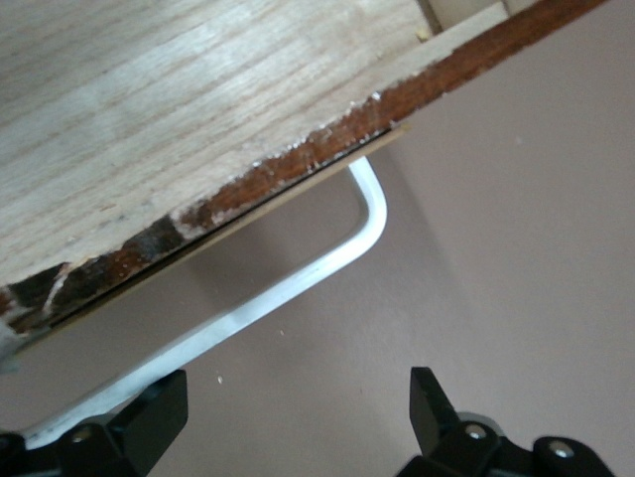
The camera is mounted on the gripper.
Prompt: Say the depth of pixel (x=107, y=231). (in centimeters)
Response: 10.3 centimeters

Prompt: Looking at this photo, is the white loop handle at (x=297, y=283) or pixel (x=327, y=434) farther from where the picture was taken? If something is missing from the image, reply n/a.
Response: pixel (x=327, y=434)

